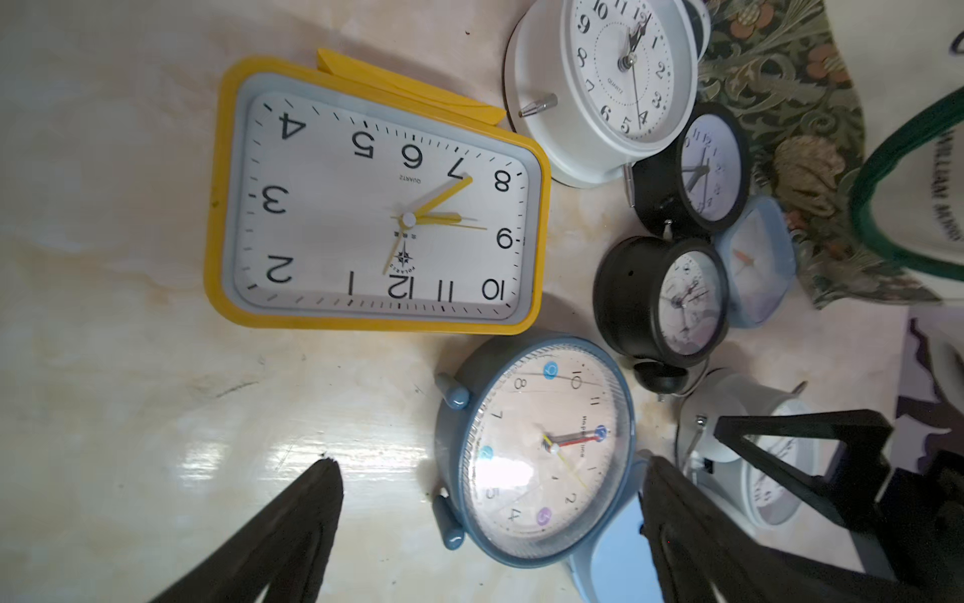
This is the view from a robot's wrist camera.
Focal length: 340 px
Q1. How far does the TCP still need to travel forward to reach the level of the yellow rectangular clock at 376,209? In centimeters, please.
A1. 9.0

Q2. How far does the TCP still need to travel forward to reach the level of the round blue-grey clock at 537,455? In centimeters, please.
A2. 7.1

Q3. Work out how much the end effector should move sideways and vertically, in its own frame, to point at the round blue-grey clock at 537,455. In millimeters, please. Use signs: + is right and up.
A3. (+30, -81)

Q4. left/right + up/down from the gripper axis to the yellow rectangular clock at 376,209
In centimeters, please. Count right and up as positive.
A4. (-5.0, +4.9)

